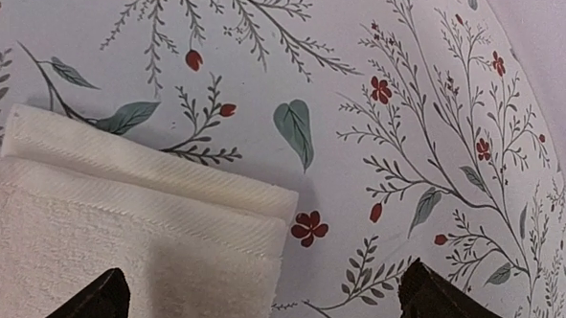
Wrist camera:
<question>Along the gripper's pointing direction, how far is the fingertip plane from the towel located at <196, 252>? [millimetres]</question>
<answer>Approximately 25 millimetres.</answer>
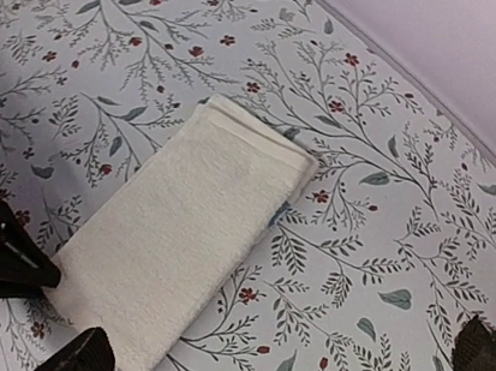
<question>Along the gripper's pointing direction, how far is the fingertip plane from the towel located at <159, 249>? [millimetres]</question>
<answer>Approximately 197 millimetres.</answer>
